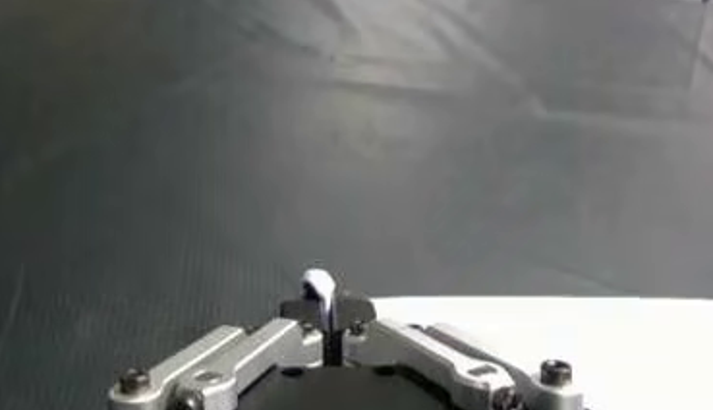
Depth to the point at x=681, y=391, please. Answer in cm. around 24.2 cm
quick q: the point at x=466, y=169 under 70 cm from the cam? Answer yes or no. yes
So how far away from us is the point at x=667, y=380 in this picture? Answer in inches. around 9.7 in
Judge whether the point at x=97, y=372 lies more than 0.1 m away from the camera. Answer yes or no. yes
